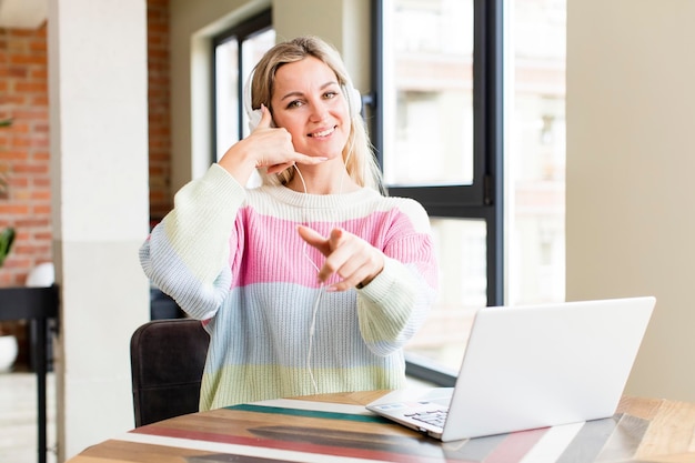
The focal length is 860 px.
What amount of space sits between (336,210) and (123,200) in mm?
1323

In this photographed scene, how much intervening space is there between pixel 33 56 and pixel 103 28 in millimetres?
3175

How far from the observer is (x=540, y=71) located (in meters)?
2.70

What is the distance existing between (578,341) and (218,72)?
4513 millimetres

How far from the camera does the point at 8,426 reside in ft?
13.1

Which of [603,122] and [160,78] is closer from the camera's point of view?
[603,122]

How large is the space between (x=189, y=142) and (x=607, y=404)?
4.52 metres

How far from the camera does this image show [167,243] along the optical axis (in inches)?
59.2

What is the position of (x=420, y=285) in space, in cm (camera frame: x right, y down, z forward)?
(12, 9, 145)

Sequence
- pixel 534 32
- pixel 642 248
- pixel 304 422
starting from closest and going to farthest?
1. pixel 304 422
2. pixel 642 248
3. pixel 534 32

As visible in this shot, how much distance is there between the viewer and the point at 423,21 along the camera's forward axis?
3.30 m

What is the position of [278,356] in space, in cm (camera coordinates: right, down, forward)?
(-13, 24, 163)

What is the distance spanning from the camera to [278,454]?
43.8 inches

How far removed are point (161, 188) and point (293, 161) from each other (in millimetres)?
4408

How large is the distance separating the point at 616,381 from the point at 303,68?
2.81 ft

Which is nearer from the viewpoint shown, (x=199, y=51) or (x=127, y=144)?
(x=127, y=144)

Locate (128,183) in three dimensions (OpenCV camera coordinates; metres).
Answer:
(-0.73, -0.16, 2.83)

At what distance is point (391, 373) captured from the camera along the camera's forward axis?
1.60 metres

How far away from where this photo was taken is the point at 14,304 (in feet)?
8.52

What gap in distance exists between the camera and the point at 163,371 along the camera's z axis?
5.48 ft

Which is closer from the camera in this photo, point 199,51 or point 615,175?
point 615,175

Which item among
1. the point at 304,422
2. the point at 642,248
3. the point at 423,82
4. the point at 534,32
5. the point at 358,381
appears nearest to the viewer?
the point at 304,422

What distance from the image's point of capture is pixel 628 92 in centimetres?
205
